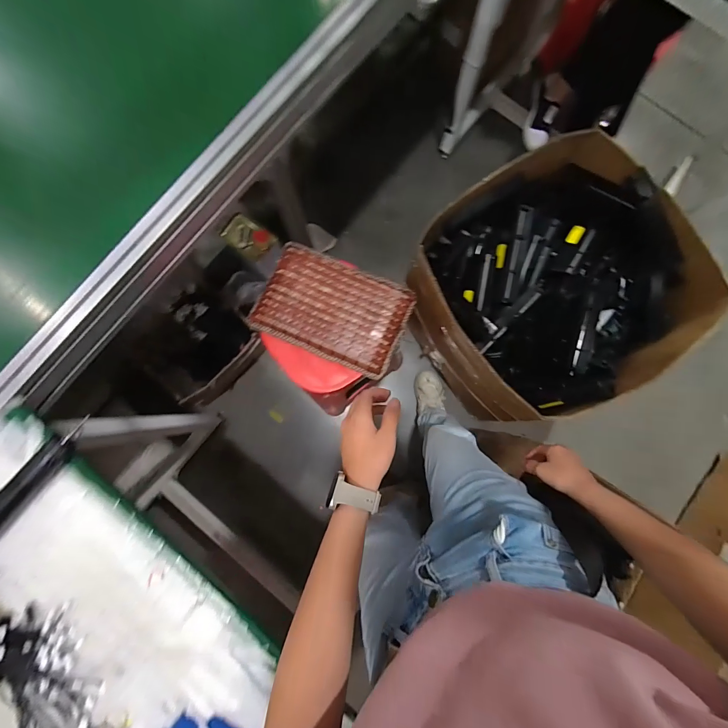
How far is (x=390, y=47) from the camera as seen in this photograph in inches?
51.04

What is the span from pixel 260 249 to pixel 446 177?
855 mm

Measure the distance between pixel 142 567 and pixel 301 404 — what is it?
0.894 metres

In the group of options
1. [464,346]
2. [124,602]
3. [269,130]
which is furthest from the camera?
[464,346]

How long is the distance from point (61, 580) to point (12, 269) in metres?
0.727

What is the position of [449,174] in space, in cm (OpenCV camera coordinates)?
(35.3, -78.4, 145.3)

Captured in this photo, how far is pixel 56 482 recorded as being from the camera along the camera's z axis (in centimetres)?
49.7

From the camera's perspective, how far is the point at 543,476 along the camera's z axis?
1.735 feet

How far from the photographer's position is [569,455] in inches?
20.15

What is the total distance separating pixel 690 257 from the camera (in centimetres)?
82.4

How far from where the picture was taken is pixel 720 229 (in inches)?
51.33

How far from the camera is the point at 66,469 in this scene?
19.73 inches

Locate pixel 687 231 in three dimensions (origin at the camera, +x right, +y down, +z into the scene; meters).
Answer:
(0.750, -0.308, 0.814)

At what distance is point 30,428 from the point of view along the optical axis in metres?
0.513

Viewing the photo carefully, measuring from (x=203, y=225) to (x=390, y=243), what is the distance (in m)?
0.920

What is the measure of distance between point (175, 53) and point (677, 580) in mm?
1788

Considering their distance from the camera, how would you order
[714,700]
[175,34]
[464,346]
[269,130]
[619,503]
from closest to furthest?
[714,700]
[619,503]
[269,130]
[464,346]
[175,34]

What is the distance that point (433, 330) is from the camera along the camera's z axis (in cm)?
100.4

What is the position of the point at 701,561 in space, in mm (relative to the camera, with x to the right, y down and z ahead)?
(316, 185, 328)

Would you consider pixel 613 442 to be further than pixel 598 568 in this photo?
Yes

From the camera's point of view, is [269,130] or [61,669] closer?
[61,669]

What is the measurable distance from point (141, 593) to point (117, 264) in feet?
1.590
